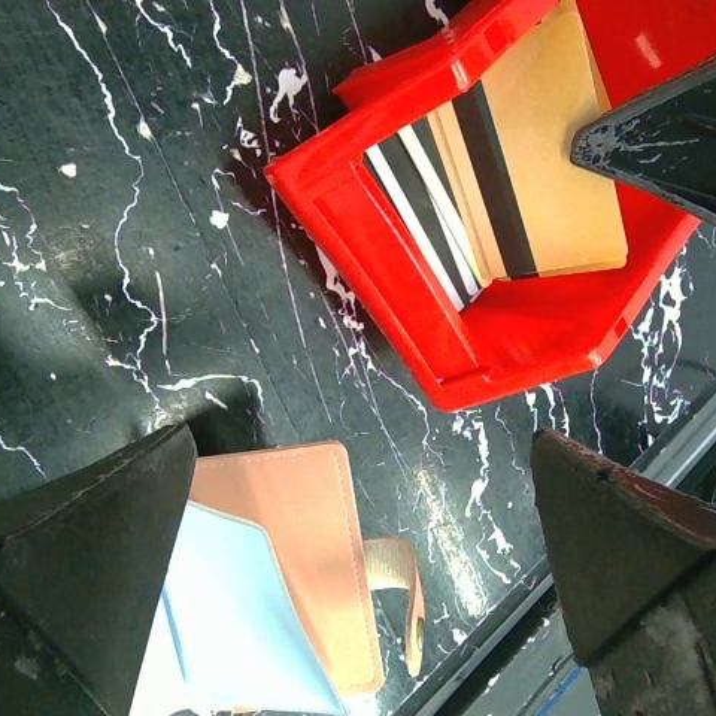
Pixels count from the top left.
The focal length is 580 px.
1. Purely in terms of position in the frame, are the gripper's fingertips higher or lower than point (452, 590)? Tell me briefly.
The gripper's fingertips are higher in the frame.
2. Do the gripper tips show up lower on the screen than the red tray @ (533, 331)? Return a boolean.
True.
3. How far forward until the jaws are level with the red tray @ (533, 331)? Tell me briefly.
Around 7.5 centimetres to go.
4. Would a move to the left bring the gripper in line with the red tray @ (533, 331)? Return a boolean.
false
